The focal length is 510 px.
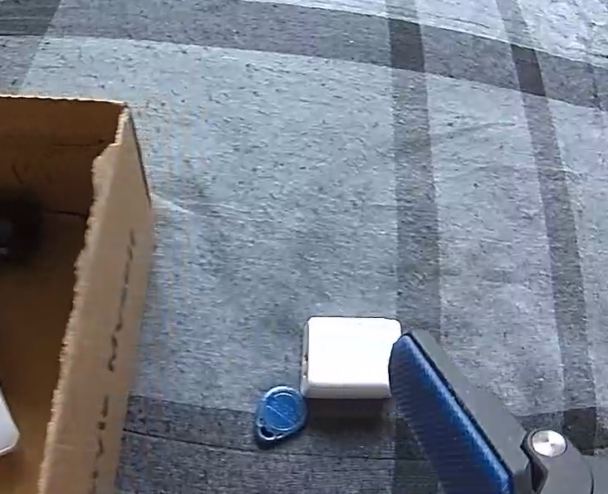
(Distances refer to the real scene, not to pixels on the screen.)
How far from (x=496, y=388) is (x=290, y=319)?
0.134m

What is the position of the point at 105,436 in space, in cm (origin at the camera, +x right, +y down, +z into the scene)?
(-8.4, 8.7, 20.6)

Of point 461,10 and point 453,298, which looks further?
point 461,10

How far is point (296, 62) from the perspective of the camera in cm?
35.6

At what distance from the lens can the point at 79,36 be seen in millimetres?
335

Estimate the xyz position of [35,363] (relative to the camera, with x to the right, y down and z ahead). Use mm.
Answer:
(-145, 68, 251)

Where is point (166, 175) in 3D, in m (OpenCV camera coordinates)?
(-0.085, -0.044, 0.307)

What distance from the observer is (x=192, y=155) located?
31.5 cm

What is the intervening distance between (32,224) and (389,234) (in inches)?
8.46

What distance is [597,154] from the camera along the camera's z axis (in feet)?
1.230

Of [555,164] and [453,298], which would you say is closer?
[453,298]

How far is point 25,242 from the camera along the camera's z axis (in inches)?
10.15

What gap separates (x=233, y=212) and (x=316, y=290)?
2.68 inches

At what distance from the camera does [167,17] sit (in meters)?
0.354

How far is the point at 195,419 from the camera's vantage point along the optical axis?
25.9 cm

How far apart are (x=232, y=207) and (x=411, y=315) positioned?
0.127m

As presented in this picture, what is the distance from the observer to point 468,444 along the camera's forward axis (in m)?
0.087

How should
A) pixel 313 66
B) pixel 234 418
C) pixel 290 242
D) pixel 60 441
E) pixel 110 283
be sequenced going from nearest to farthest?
pixel 60 441
pixel 110 283
pixel 234 418
pixel 290 242
pixel 313 66

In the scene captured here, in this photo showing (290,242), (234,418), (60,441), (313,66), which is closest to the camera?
(60,441)

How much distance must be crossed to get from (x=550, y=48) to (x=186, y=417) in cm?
42.6

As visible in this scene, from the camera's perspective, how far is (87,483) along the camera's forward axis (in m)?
0.180

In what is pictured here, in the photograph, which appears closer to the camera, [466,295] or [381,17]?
[466,295]

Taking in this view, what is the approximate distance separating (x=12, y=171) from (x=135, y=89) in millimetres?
121
